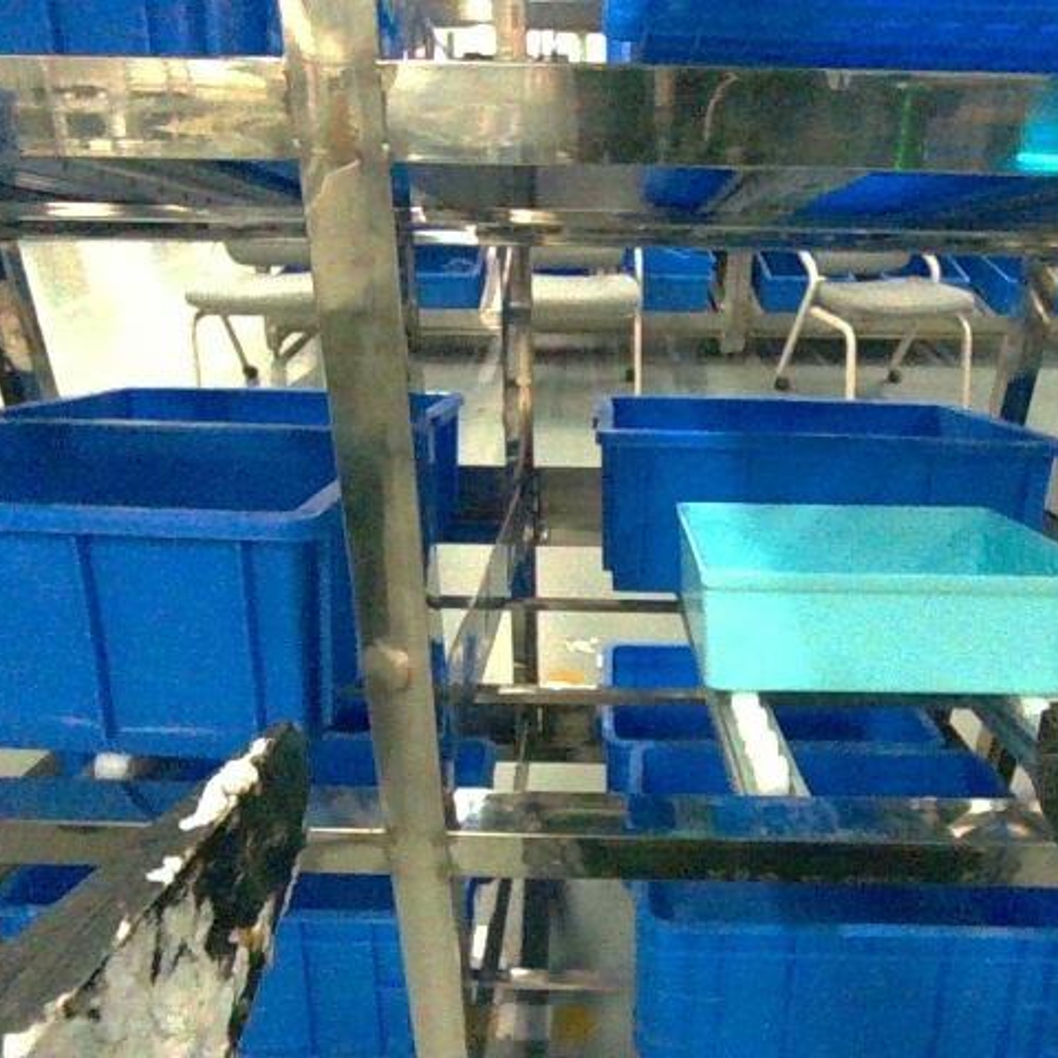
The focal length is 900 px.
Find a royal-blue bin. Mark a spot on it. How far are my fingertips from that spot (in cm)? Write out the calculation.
Where the fingertips would meet: at (679, 749), depth ≈ 10.0 cm
Royal-blue bin: at (668, 463), depth ≈ 88.8 cm
Forward = object depth − fingertip depth = 88.8 − 10.0 = 78.8 cm
Right of the fingertips ≈ 5.8 cm
Down from the fingertips ≈ -10.7 cm
Straight-line distance = √(forward² + right² + down²) = √(78.8² + 5.8² + (-10.7)²) = 79.7 cm
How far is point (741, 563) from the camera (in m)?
0.899
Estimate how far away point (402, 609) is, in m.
0.453
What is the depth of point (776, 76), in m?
0.341
